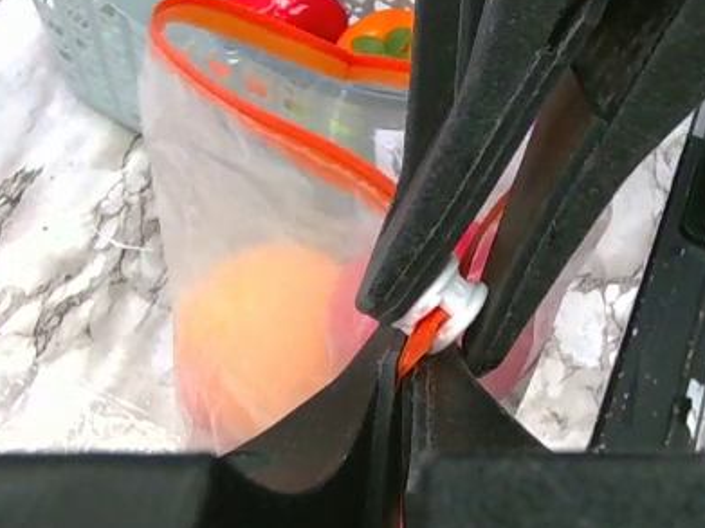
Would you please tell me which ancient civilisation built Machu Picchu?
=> The Inca civilisation.
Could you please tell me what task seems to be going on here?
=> The gripper seems to be handling the white fastener on the orange cord of a see-through bag, perhaps to open or close it.
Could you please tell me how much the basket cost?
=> Sorry, the photo can't tell me its price.
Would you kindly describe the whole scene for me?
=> A black gripper is holding a small white piece with an orange cord running through it, next to a see-through bag with orange trim and round, peach-coloured and pinkish items inside. Behind the bag is a pale blue-grey basket with holes in its side, with red and orange items visible at the top. Everything rests on a white surface with grey marble-like veins.
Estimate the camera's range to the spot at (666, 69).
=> 9.1 centimeters
